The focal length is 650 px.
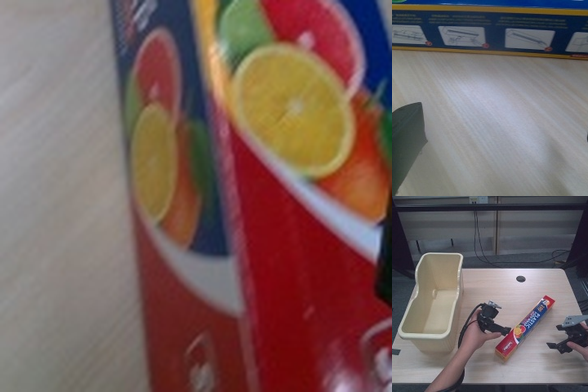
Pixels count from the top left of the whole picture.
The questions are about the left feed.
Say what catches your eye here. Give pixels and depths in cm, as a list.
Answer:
- box (274,108): 14.2 cm

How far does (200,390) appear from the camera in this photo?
14.6 cm

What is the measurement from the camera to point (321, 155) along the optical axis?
14.3 centimetres

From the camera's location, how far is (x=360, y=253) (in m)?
0.14

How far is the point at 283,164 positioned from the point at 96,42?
87 millimetres

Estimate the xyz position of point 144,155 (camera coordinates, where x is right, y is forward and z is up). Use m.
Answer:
(-0.014, 0.173, 0.011)

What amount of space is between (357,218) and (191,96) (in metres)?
0.04

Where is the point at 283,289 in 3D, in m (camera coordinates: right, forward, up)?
(0.015, 0.132, -0.017)

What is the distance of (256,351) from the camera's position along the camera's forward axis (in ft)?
0.42

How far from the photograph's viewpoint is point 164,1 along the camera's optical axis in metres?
0.16

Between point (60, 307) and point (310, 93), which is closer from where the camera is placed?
point (310, 93)

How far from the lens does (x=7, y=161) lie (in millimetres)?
174

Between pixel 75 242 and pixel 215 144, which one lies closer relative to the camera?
pixel 215 144

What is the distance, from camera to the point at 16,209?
17.1 centimetres

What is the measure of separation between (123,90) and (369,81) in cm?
6.9

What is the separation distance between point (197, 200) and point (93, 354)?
5.3 centimetres

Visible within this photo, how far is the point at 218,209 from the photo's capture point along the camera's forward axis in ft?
0.45

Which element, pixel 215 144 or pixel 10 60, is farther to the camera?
pixel 10 60
